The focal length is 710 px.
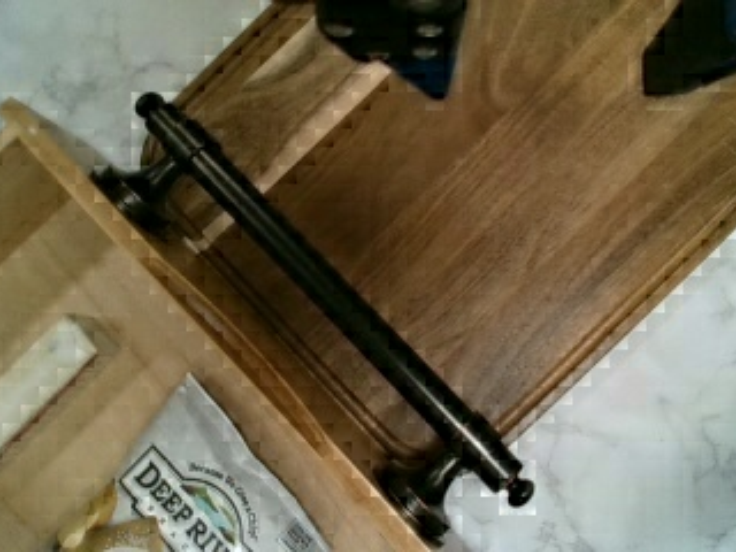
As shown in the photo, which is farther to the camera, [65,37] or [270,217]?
[65,37]

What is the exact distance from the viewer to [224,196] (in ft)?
1.282

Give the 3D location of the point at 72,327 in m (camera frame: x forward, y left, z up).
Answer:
(0.417, 0.168, -0.029)

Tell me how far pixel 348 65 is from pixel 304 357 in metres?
0.192

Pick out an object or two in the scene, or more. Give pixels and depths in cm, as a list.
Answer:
- black bar handle [330, 300]: 37.7 cm

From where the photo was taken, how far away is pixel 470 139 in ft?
1.481

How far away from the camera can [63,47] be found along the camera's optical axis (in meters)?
0.504

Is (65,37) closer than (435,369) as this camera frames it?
No

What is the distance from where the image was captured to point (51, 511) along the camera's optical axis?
43.3cm

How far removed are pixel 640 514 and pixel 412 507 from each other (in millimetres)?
169

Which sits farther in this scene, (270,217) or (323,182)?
(323,182)

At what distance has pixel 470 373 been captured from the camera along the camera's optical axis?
1.423ft

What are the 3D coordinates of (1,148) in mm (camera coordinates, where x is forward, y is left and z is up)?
(380, 190, 66)

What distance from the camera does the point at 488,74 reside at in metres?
0.455

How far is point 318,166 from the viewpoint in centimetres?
46.0

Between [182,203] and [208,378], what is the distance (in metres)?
0.115

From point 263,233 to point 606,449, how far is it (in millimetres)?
246

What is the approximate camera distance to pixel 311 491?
16.22 inches
